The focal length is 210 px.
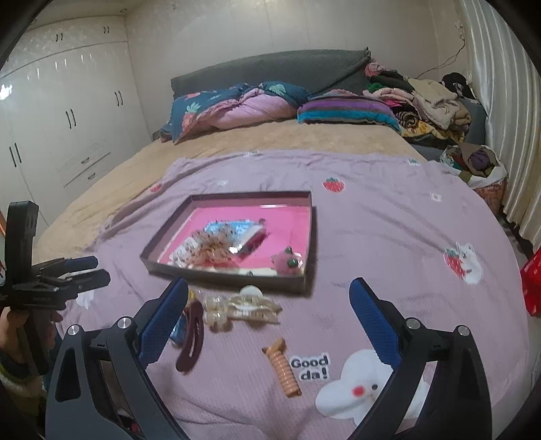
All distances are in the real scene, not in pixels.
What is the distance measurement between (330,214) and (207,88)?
84.46 inches

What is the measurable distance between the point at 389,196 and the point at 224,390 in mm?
488

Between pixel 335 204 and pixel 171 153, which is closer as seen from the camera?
pixel 335 204

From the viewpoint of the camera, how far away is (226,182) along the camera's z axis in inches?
23.22

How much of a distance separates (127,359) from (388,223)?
419 millimetres

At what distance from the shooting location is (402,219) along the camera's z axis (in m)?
0.354

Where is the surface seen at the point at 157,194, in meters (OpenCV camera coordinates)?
(-0.360, -0.093, 0.596)

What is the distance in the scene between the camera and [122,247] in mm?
422

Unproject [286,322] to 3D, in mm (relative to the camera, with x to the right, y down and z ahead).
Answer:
(23, 131, 249)

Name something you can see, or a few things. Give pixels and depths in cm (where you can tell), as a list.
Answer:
- pink plush clip (287, 262): 29.3 cm
- bed (271, 142): 88.0 cm
- maroon hair clip (193, 338): 22.8 cm
- orange spiral clip (282, 367): 19.4 cm
- curtain (500, 102)

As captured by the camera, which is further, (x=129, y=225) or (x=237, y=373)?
(x=129, y=225)

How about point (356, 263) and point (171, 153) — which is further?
point (171, 153)

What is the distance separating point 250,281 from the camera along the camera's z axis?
0.285 m

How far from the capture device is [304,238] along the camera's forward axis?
0.369 m

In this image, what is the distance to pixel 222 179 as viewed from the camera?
1.987 ft

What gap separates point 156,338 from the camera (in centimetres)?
7.0

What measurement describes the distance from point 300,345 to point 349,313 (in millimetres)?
76

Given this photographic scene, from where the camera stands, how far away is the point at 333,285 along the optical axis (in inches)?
11.05
